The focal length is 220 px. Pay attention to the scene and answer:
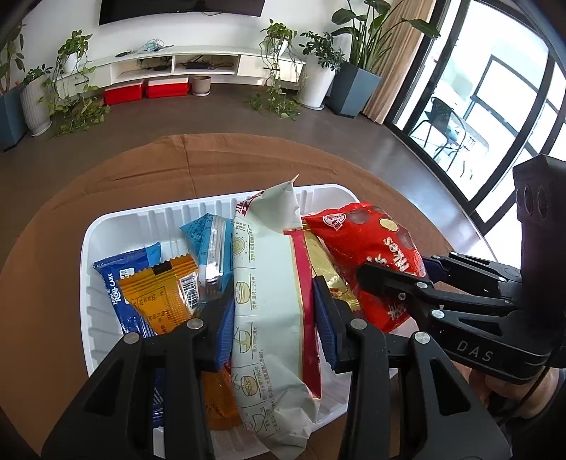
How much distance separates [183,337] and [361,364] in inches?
2.45

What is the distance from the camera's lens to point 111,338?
0.110 m

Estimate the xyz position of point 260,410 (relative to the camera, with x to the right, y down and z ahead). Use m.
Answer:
(-0.007, 0.082, 0.072)

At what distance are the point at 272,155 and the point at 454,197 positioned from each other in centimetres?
225.3

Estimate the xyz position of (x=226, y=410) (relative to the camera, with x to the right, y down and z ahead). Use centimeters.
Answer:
(-2.6, 9.8, 8.4)

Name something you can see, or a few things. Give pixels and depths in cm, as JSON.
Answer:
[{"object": "white-and-red packet", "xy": [272, 300], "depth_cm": 9.9}]

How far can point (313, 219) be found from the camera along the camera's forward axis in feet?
0.517

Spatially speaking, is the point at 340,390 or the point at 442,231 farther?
the point at 442,231

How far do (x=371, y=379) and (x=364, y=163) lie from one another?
1555mm

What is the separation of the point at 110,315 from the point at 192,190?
15.2cm

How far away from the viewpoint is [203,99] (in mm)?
1436

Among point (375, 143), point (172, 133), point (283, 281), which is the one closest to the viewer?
point (283, 281)

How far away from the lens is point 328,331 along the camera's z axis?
7.9 centimetres

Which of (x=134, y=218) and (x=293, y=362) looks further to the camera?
(x=134, y=218)

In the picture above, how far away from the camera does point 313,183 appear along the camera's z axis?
280mm

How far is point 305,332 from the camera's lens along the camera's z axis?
3.74 inches

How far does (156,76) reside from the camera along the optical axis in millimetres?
1199

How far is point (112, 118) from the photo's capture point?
1.083 meters
